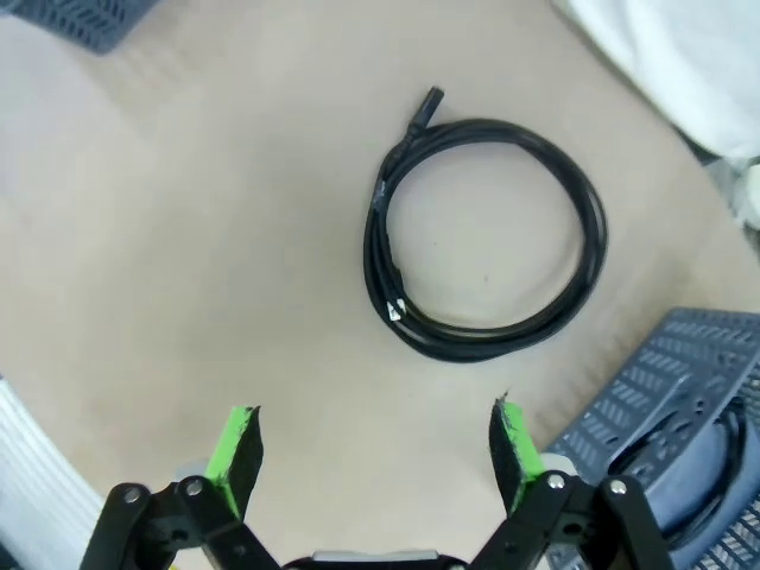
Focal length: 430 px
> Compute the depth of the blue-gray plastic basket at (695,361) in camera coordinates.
0.22m
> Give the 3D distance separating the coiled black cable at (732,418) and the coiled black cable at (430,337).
0.29m
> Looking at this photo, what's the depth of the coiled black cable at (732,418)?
0.28m
